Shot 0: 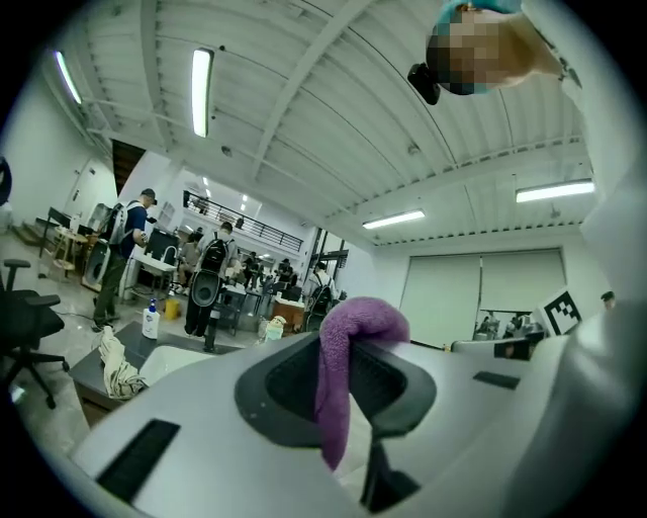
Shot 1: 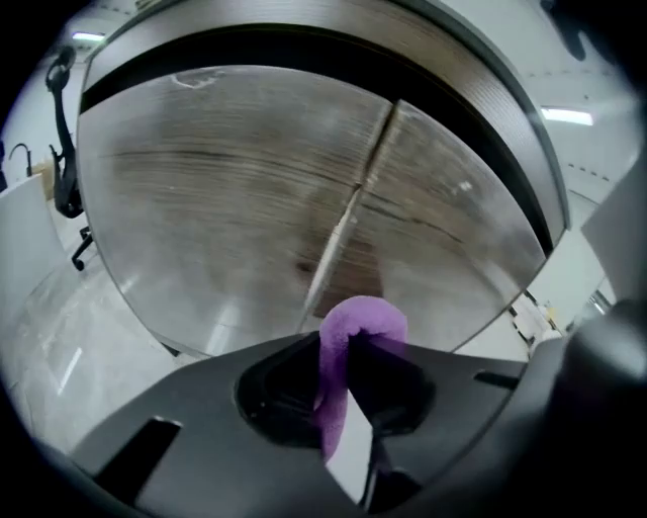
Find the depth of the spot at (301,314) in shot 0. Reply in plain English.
The camera sees the spot at (301,314) in shot 0 at a depth of 2.88 meters.
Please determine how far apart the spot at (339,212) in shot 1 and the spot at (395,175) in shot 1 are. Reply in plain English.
The spot at (339,212) in shot 1 and the spot at (395,175) in shot 1 sit about 0.04 meters from each other.
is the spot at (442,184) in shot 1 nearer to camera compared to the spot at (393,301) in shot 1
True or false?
true
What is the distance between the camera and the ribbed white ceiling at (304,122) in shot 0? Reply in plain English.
Along the camera's viewing axis, the ribbed white ceiling at (304,122) in shot 0 is 1.41 meters out.
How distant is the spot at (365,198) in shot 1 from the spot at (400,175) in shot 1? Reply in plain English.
The spot at (400,175) in shot 1 and the spot at (365,198) in shot 1 sit about 0.03 meters from each other.
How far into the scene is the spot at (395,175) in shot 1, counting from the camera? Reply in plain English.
Looking through the camera, the spot at (395,175) in shot 1 is about 0.08 meters away.
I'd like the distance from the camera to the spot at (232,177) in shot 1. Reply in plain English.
The spot at (232,177) in shot 1 lies at roughly 0.08 meters from the camera.
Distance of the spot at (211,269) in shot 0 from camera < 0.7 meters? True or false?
false
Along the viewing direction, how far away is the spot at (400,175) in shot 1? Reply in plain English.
The spot at (400,175) in shot 1 sits 0.08 meters from the camera.
